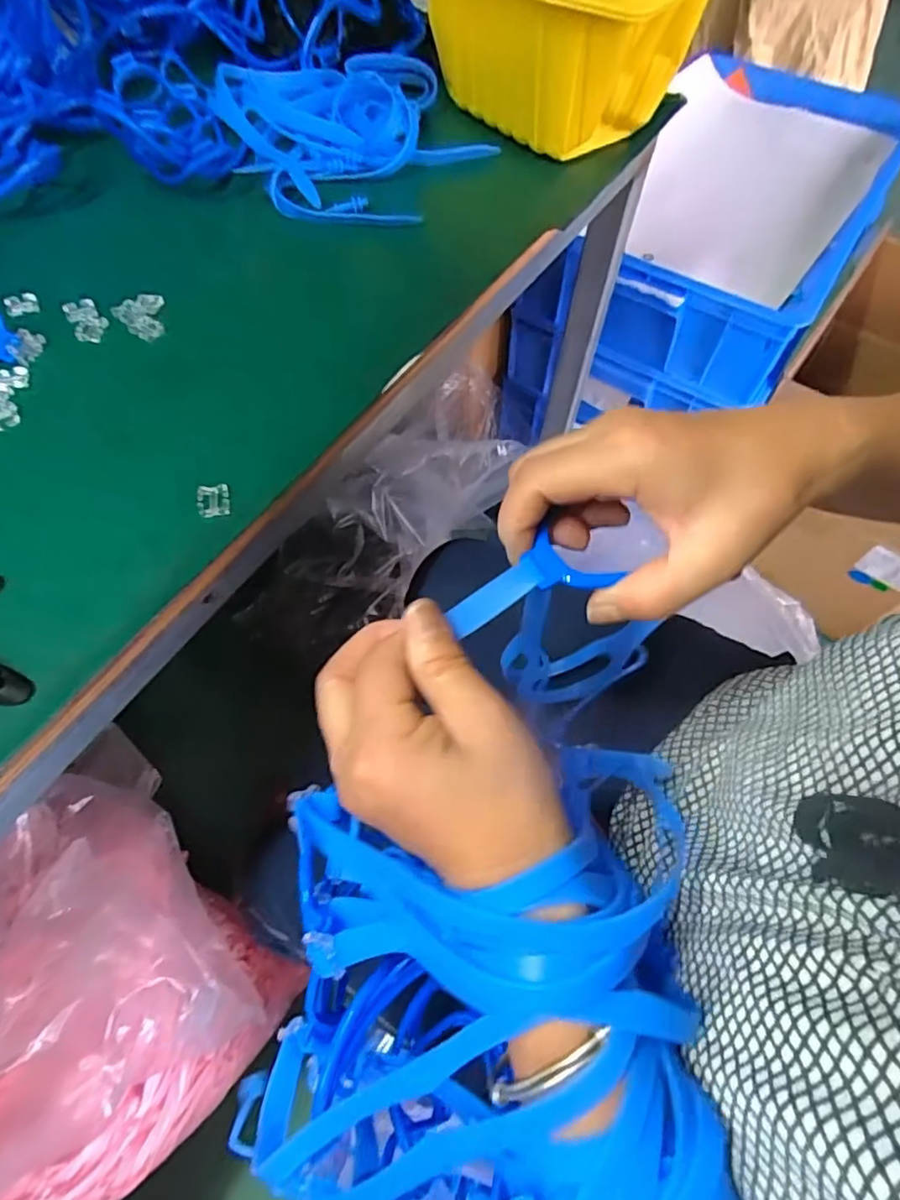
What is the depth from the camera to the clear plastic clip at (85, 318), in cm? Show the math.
Edges: (77, 301), (98, 343)
Real span across the view ~ 3.3 cm
Span in pixels = sqrt((98 - 77)**2 + (343 - 301)**2) = 47 px
Focal length ~ 600 px
Distance = focal length * real span / span in pixels = 600 * 3.3 / 47 = 42.1 cm
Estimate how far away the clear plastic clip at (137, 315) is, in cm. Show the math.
Edges: (110, 311), (162, 311)
Real span across the view ~ 3.6 cm
Span in pixels = 162 - 110 = 52 px
Distance = focal length * real span / span in pixels = 600 * 3.6 / 52 = 41.5 cm
